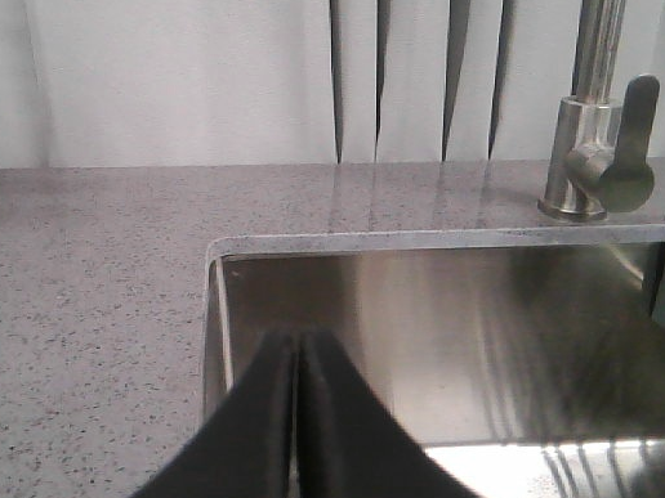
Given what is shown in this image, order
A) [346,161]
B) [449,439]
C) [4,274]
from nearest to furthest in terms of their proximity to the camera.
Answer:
[4,274]
[449,439]
[346,161]

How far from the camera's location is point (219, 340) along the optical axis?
15.29 inches

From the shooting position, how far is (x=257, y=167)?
0.635 metres

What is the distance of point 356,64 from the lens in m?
0.613

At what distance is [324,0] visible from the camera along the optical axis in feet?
1.909

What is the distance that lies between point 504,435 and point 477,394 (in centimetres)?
4.8

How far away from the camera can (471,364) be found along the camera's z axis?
54.9 centimetres

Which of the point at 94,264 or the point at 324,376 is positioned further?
the point at 94,264

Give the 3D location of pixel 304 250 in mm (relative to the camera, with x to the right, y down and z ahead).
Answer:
(-21, 1, 493)

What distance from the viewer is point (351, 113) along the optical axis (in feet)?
2.077

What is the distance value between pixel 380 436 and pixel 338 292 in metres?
0.422

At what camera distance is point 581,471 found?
21.65 inches

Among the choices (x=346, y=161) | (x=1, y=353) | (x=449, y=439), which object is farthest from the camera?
(x=346, y=161)

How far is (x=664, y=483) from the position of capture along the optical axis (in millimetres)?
544

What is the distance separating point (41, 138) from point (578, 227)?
0.487 metres

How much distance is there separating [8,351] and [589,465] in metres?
0.460

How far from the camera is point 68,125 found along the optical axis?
60.0 cm

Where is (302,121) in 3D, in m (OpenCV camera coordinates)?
(-0.030, -0.127, 0.630)

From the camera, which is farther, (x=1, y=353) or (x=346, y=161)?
(x=346, y=161)

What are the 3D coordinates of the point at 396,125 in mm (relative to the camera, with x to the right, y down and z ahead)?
(64, -125, 644)

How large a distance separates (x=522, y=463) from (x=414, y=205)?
0.758 feet

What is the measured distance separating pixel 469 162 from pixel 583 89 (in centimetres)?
17.2

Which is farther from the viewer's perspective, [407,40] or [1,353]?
[407,40]
